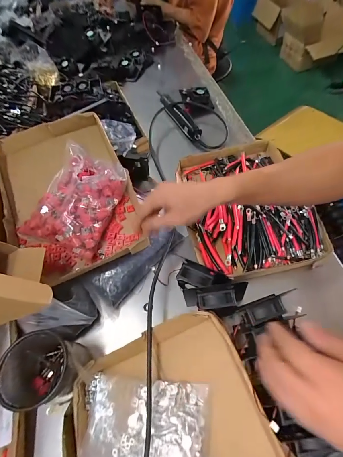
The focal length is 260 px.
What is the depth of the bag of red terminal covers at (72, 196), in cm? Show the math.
Opposite edges: (78, 145), (27, 245)
Actual span ≈ 21.1 cm
Span in pixels = √((78 − 27)² + (245 − 145)²) = 112 px
Depth = focal length × actual span ÷ span in pixels = 260 × 21.1 ÷ 112 = 49.0 cm
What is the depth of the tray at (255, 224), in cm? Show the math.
Opposite edges: (190, 237), (315, 208)
Actual span ≈ 26.6 cm
Span in pixels = √((315 − 190)² + (237 − 208)²) = 128 px
Depth = focal length × actual span ÷ span in pixels = 260 × 26.6 ÷ 128 = 54.0 cm
